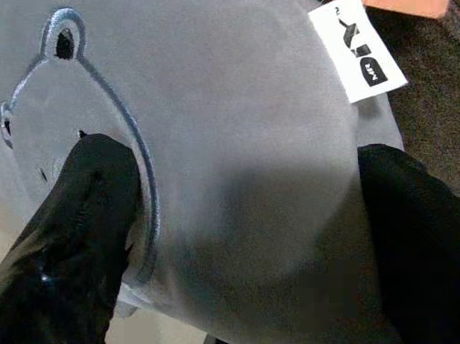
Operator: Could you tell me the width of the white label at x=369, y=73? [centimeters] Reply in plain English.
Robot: 1.2 cm, roughly.
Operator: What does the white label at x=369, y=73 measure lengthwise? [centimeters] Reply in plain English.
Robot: It's about 2.5 cm long.
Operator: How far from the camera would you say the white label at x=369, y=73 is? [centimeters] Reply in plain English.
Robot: It's 8.9 cm away.
